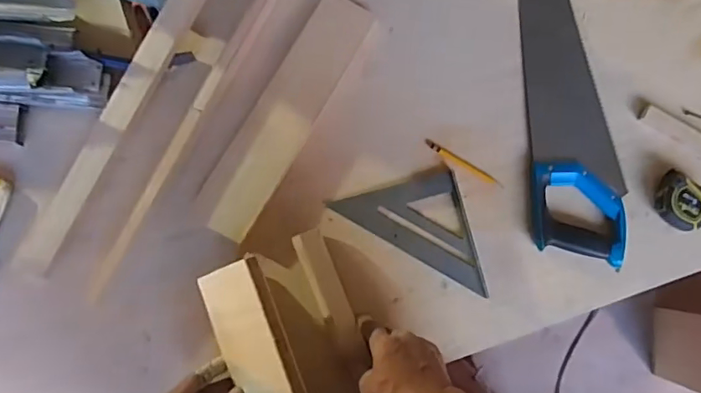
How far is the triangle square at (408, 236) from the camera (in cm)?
72.6
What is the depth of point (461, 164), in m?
0.744
